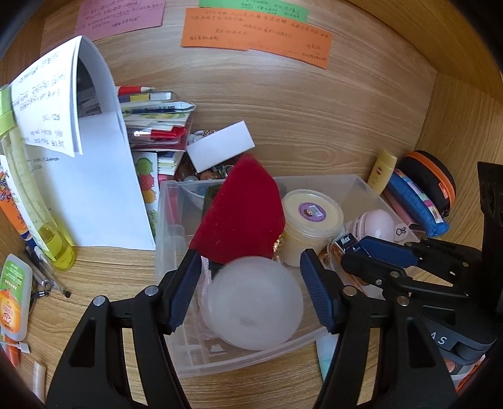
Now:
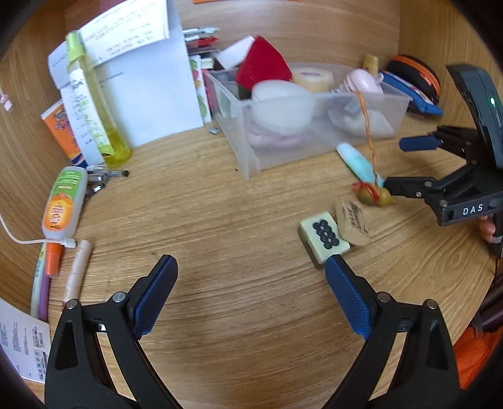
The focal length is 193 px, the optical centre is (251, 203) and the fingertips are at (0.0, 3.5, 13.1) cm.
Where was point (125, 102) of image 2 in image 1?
[64, 197]
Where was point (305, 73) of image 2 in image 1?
[305, 211]
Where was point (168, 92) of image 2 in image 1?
[111, 202]
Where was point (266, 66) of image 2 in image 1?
[242, 226]
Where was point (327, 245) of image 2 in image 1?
out of view
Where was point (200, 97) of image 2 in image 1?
[153, 213]
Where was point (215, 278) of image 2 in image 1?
out of view
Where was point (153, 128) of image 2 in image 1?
[98, 235]
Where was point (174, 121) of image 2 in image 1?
[120, 235]
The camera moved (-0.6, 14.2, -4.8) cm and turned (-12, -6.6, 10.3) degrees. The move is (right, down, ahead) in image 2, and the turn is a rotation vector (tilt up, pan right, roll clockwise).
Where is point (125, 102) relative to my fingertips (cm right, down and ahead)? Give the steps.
Match in image 1: (64, 197)
Lens distortion: too large to triangulate
Depth by eye ≈ 20.4 cm
Right of the camera ≈ -18.0 cm
Down from the camera ≈ -14.4 cm
Offset = (right, down, depth) − fingertips = (-18.0, -14.4, 20.4) − (0.0, 3.5, 13.1) = (-18.0, -17.9, 7.3) cm
Between the fingers? no
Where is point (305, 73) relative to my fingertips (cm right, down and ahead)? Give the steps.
Match in image 1: (305, 211)
Lens distortion: too large to triangulate
Depth by eye ≈ 22.3 cm
Right of the camera ≈ 7.7 cm
Down from the camera ≈ -18.5 cm
Offset = (right, down, depth) − fingertips = (7.7, -18.5, 22.3) − (0.0, 3.5, 13.1) = (7.7, -22.0, 9.2) cm
Between the fingers? no
